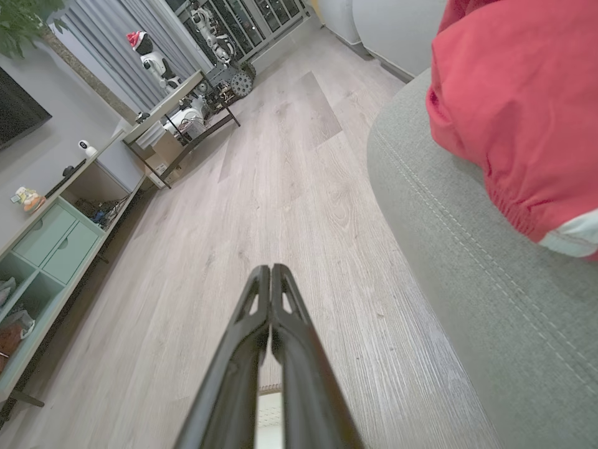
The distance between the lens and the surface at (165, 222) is 1.80 m.
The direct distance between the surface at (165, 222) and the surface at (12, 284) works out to 0.78 m.
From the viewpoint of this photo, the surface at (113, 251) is 2.05 m away.
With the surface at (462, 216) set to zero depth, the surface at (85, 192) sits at 1.84 m.
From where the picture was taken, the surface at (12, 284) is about 1.34 m away.
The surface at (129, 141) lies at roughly 2.11 m from the camera.
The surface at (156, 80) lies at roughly 3.34 m from the camera.
